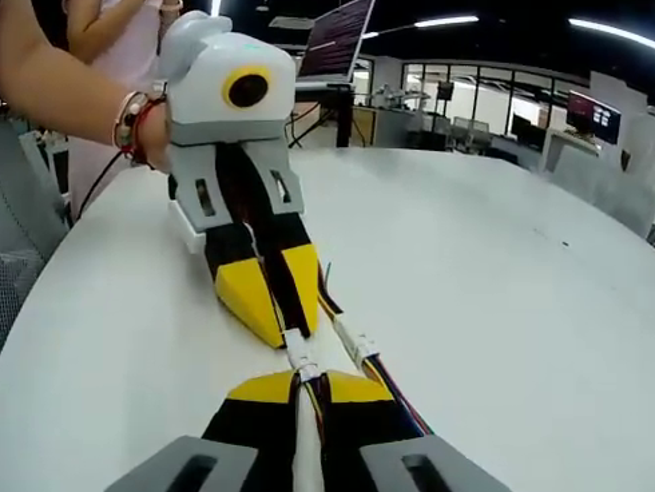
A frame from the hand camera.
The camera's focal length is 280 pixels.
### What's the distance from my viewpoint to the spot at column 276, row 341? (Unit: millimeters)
135mm or so.

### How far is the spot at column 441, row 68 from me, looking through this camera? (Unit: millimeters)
Approximately 4982mm.

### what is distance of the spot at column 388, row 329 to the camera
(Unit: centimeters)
It's roughly 15.8cm from the lens.

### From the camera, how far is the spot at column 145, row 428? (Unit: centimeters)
Around 8.6cm.

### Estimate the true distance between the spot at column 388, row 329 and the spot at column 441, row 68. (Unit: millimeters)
Around 6733mm.

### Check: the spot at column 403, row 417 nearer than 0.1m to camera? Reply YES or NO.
YES

